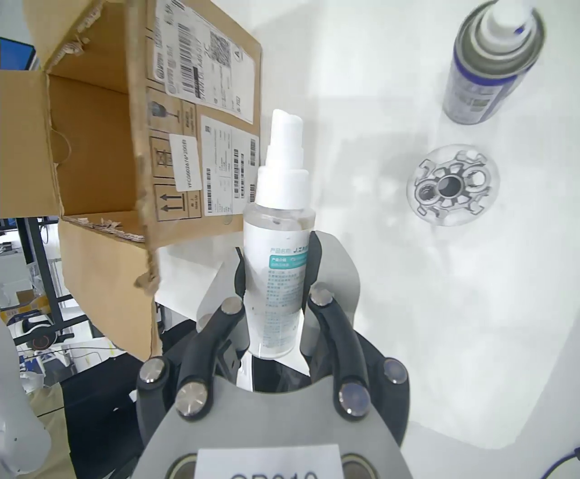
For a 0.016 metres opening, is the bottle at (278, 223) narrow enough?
No.

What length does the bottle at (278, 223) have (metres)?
0.13 metres.

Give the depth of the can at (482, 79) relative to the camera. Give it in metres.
0.11 metres.

